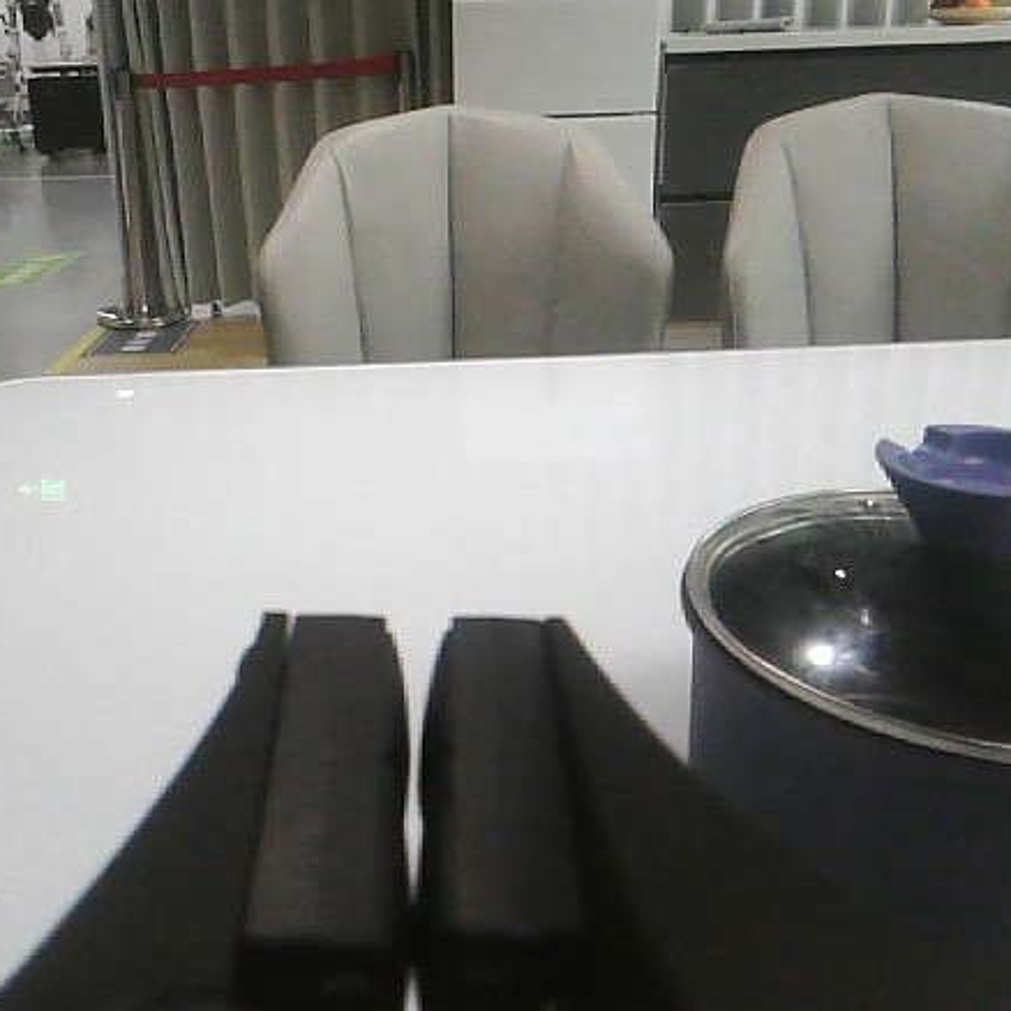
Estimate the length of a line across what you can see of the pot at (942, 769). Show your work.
Actual size ≈ 13.0 cm
Edges: (916, 451), (916, 912)
Size in pixels = 912 - 451 = 461 px
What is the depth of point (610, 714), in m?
0.096
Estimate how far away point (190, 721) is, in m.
0.466
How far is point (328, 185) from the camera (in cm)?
133.9
